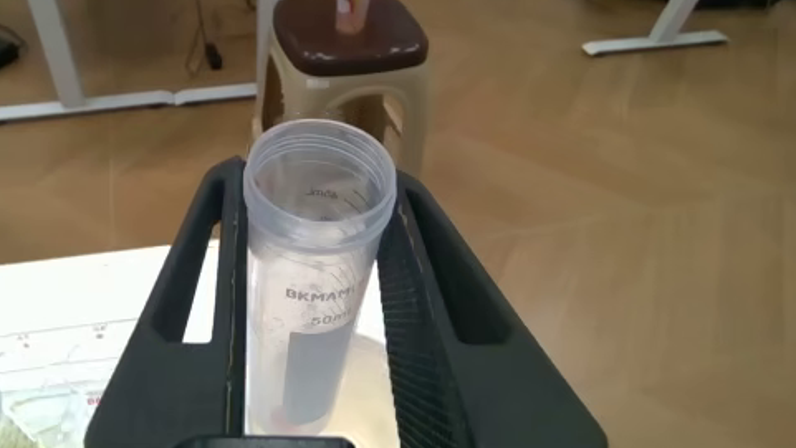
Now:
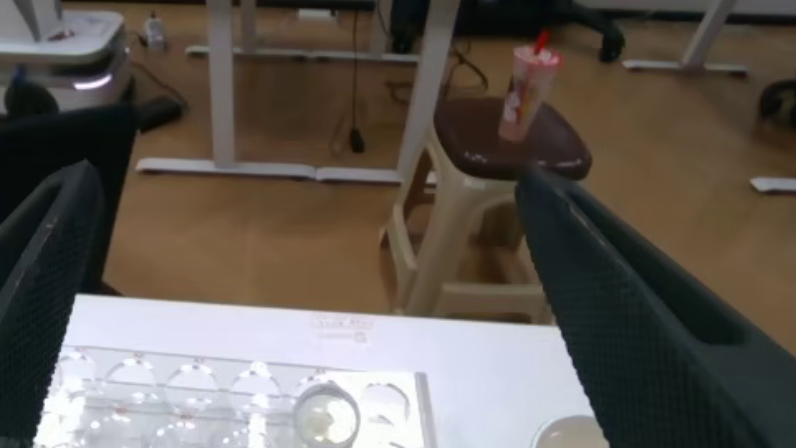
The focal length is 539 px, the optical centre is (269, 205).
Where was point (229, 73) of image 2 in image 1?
[51, 1]
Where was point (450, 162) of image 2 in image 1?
[292, 65]
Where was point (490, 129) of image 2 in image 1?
[327, 25]
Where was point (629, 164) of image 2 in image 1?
[479, 45]
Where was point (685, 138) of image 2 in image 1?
[527, 12]
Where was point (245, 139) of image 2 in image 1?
[96, 72]
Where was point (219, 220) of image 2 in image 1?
[75, 164]
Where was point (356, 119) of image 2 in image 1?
[208, 34]
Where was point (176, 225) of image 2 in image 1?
[28, 178]
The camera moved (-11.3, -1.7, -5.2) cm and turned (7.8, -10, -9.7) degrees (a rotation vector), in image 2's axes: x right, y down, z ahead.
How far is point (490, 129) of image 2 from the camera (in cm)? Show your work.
Match in image 1: (327, 25)
Lens distortion: small
With the camera's turn undone = (327, 25) rotated by (-7.8, 10, 9.7) degrees = (445, 118)
Shift in x = 445 - 490 = -45 px
Pixels from centre = 445 - 269 = 176 px
Depth = (focal length * move right - pixels from centre * move ahead) / shift = (539 * (-11.3) - 176 * (-5.2)) / (-45) = (-6090.7 - (-915.2)) / (-45) = -5175.5 / (-45) = 115.0 cm
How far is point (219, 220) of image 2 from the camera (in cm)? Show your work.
Match in image 1: (75, 164)
Lens distortion: small
With the camera's turn undone = (75, 164) rotated by (-7.8, 10, 9.7) degrees = (179, 215)
Shift in x = 179 - 219 = -40 px
Pixels from centre = 179 - 269 = -90 px
Depth = (focal length * move right - pixels from centre * move ahead) / shift = (539 * (-11.3) - (-90) * (-5.2)) / (-40) = (-6090.7 - 468) / (-40) = -6558.7 / (-40) = 164.0 cm
